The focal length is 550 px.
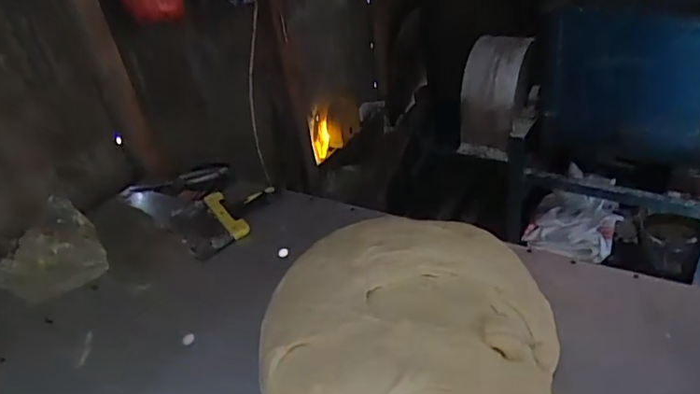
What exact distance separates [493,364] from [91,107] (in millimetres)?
1248

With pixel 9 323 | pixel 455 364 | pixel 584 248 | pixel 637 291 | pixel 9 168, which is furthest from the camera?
pixel 584 248

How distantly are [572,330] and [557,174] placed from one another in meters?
1.300

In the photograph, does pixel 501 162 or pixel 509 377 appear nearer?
pixel 509 377

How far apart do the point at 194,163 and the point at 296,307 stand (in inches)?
40.48

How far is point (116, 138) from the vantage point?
1493 mm

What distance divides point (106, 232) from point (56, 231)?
9.3cm

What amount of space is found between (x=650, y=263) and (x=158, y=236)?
164.1 centimetres

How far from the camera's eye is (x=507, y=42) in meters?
1.831

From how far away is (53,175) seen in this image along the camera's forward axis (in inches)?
53.00

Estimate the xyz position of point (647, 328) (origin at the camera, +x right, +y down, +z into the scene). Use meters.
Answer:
(0.435, 0.192, 0.778)

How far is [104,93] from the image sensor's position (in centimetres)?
148.8

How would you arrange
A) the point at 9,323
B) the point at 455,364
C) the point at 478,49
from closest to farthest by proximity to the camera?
the point at 455,364
the point at 9,323
the point at 478,49

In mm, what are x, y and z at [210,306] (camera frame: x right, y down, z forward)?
(-253, 200, 1017)

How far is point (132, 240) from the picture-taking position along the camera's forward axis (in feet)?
3.965

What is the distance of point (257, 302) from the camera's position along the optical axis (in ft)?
3.294

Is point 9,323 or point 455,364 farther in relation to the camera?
point 9,323

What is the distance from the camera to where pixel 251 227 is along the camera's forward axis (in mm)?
1122

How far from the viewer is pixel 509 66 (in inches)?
72.10

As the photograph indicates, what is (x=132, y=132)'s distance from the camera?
158.6 centimetres

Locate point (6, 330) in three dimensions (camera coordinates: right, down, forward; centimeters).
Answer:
(-62.8, 24.6, 104.5)

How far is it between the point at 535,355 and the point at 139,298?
71.9 cm

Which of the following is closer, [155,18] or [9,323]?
[9,323]
